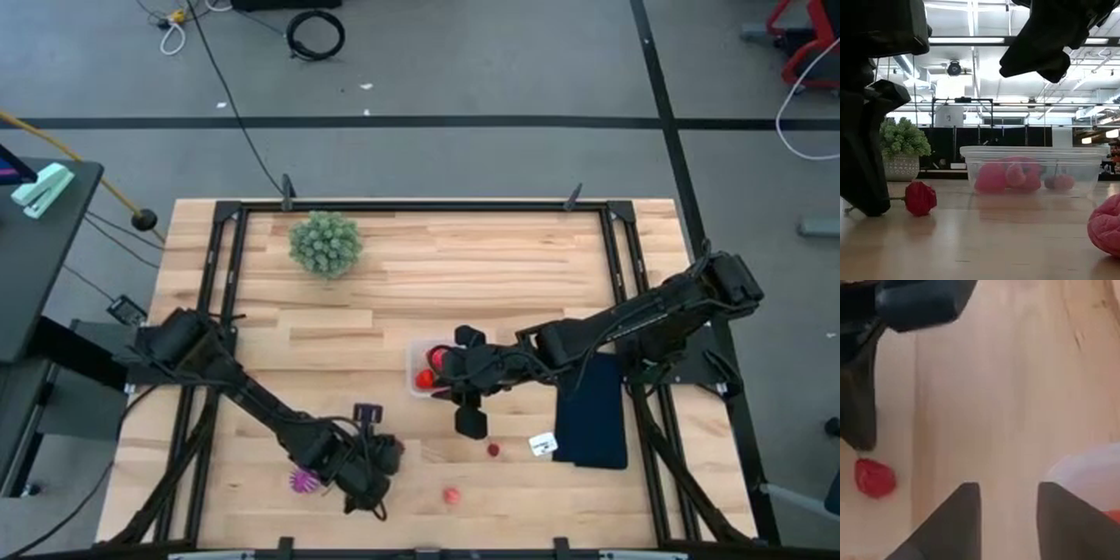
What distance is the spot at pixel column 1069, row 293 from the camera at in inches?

12.3

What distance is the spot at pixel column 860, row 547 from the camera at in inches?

9.8

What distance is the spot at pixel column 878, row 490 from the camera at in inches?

10.3

